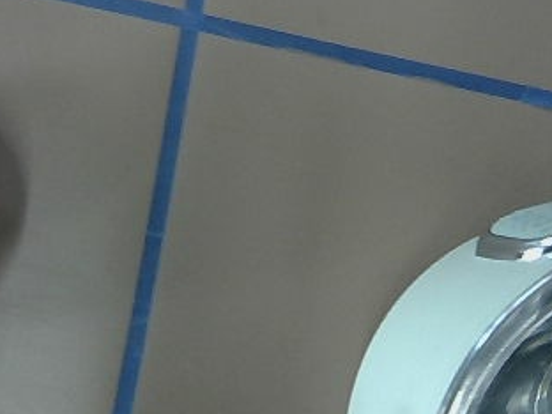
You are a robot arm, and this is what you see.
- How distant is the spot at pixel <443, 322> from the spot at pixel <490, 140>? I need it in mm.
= 149
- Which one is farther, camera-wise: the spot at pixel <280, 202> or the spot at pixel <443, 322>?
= spot at pixel <280, 202>
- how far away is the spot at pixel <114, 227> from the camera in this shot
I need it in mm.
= 433
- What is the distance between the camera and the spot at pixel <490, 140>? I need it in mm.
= 462
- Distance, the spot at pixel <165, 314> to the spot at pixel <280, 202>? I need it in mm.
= 86
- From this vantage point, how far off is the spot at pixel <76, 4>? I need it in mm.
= 431
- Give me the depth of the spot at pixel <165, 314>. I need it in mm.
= 437
